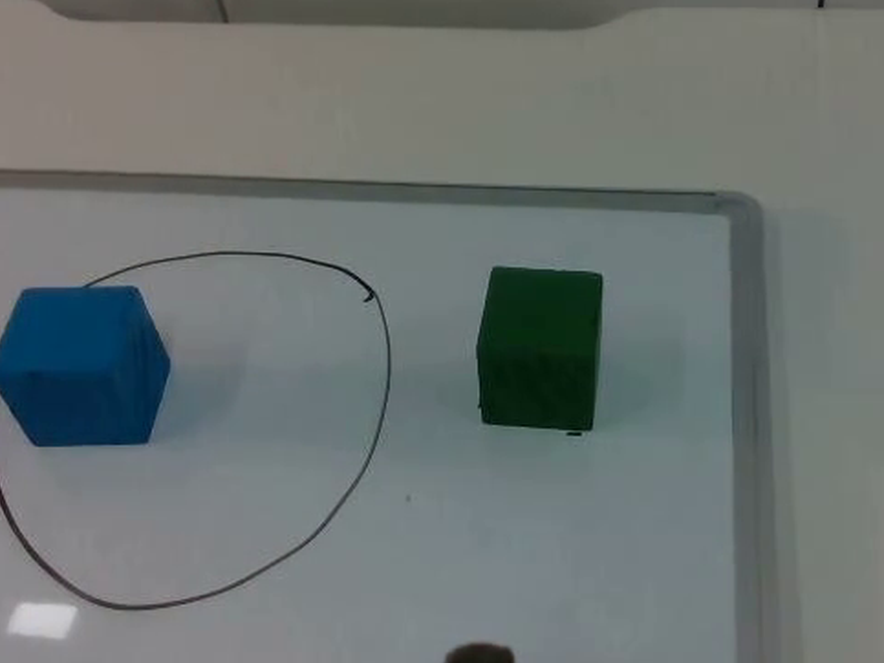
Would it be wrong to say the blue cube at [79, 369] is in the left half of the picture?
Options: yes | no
no

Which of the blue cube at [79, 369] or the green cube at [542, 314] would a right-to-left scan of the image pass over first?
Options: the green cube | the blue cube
the green cube

